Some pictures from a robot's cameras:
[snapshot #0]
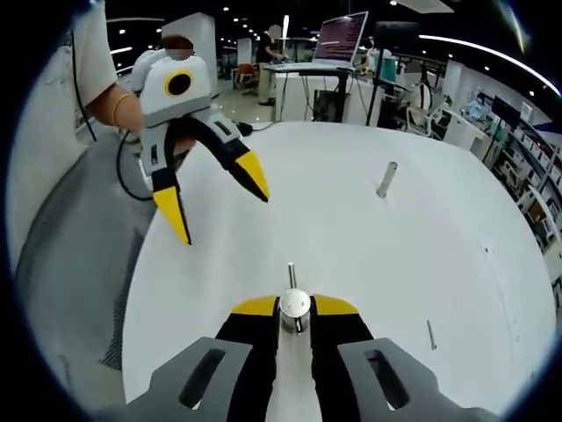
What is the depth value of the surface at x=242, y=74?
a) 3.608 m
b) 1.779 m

a) 3.608 m

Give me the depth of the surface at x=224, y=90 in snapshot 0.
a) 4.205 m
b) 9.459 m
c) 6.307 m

a) 4.205 m

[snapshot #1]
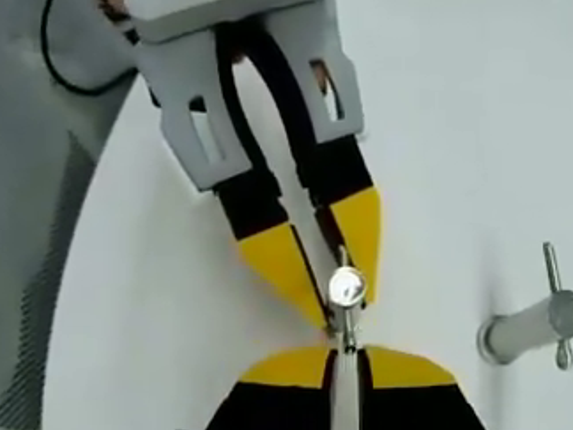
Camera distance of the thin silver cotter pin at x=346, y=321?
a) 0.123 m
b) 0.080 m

a) 0.123 m

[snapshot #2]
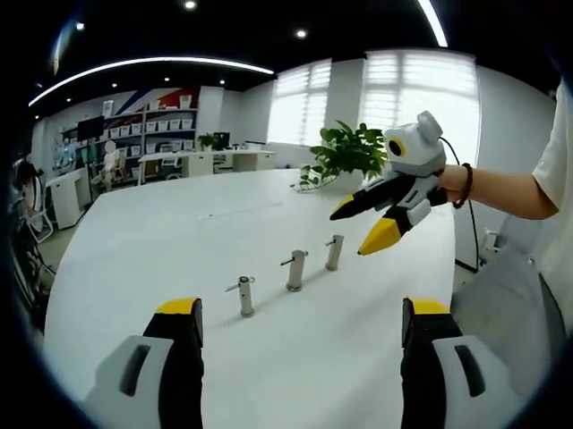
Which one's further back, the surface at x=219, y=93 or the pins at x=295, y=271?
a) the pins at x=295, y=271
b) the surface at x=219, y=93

b) the surface at x=219, y=93

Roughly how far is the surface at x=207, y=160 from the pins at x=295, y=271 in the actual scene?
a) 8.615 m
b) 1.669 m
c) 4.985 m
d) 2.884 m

d) 2.884 m

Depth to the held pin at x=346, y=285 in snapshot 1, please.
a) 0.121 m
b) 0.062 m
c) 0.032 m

a) 0.121 m

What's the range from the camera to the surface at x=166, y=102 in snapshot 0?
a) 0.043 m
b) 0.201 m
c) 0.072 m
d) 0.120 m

d) 0.120 m

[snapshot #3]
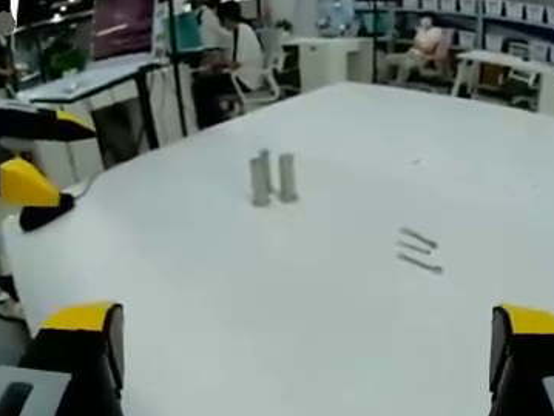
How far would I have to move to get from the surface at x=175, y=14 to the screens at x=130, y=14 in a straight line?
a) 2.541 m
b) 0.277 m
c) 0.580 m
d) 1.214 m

d) 1.214 m

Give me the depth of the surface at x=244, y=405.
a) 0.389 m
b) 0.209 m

b) 0.209 m

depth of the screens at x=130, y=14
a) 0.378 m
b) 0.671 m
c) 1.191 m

b) 0.671 m

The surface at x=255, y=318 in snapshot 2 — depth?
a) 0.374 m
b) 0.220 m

b) 0.220 m

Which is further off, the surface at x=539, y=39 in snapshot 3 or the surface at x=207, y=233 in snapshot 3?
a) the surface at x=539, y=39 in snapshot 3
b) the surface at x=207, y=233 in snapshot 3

a) the surface at x=539, y=39 in snapshot 3

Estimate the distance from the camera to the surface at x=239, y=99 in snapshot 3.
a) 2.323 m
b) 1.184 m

a) 2.323 m

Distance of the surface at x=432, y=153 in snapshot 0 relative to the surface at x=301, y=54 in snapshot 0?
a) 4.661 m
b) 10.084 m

a) 4.661 m

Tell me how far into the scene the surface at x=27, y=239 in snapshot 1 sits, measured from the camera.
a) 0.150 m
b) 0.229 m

b) 0.229 m

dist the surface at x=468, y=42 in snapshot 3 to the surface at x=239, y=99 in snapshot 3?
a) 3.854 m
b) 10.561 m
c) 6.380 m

a) 3.854 m

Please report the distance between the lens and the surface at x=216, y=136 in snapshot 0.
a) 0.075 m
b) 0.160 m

b) 0.160 m

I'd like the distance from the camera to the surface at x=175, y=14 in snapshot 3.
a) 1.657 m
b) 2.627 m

a) 1.657 m

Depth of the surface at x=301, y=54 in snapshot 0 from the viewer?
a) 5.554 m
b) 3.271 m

b) 3.271 m

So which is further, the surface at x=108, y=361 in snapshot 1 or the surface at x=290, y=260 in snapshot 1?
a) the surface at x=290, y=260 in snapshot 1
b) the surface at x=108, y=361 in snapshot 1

b) the surface at x=108, y=361 in snapshot 1

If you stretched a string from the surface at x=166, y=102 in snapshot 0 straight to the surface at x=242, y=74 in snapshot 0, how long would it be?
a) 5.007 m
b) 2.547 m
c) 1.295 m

a) 5.007 m

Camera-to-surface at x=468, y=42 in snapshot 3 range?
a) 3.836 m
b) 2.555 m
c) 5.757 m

a) 3.836 m

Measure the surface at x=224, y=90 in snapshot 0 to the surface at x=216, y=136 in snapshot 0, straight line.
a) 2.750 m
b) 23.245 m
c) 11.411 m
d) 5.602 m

d) 5.602 m

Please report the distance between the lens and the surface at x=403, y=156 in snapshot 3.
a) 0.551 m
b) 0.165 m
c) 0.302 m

a) 0.551 m

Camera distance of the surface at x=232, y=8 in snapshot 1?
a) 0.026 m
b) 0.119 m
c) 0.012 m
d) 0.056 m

b) 0.119 m

